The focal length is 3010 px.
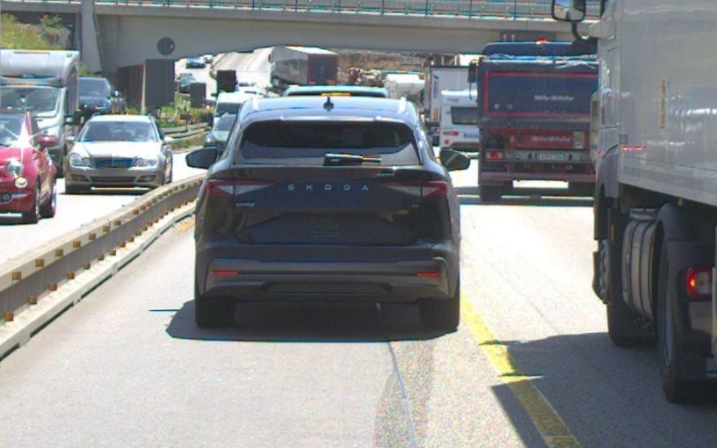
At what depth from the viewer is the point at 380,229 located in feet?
63.6

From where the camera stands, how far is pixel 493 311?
22.8 meters

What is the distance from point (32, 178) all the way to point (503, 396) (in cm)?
2355

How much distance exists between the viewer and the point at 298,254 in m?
19.4

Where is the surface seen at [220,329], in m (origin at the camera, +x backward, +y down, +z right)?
(-20.34, 0.71, -0.94)

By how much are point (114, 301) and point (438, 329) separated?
3386mm

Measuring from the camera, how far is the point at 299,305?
19682 mm

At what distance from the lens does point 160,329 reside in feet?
65.0

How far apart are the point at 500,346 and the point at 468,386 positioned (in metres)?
2.69

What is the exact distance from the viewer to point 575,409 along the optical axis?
15.5 metres

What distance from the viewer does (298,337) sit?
781 inches

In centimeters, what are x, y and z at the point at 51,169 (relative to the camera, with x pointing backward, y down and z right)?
(-3931, -70, -401)

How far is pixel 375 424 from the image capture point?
578 inches

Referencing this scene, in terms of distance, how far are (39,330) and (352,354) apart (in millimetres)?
1960

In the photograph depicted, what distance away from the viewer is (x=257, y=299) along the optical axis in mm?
19593

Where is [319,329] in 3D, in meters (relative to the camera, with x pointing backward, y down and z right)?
(-20.67, 0.72, -0.27)

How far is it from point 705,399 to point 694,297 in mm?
785

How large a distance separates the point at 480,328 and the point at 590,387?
11.1 feet
